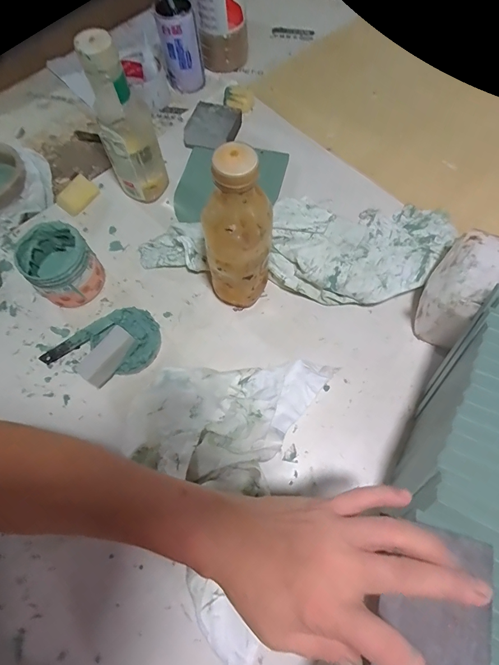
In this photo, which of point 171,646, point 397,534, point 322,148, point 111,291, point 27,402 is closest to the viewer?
point 397,534

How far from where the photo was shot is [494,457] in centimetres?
29.5

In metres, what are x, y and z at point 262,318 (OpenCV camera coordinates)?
(0.016, -0.018, 0.485)

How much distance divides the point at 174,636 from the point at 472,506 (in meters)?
0.295

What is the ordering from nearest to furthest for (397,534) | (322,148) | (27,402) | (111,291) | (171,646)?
(397,534), (171,646), (27,402), (111,291), (322,148)

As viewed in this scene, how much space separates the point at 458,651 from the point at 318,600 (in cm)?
9.1

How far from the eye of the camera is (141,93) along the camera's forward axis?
0.628m

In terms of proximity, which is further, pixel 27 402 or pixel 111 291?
pixel 111 291

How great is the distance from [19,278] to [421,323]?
0.513m

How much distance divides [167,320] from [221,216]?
0.185 metres

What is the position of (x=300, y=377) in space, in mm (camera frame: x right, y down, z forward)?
(58, 50, 431)

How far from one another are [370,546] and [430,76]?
727 millimetres

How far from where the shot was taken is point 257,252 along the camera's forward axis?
0.383 meters

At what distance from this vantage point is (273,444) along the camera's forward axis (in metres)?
0.418

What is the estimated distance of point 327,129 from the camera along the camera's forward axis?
2.018 feet

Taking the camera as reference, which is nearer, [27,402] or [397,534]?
[397,534]

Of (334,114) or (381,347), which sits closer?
(381,347)

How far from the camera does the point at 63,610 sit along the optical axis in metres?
0.375

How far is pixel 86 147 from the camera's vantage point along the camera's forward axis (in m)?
0.617

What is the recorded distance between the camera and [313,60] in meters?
0.694

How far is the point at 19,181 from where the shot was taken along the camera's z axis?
576mm

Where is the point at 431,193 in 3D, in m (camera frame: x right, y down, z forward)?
(0.267, -0.204, 0.558)
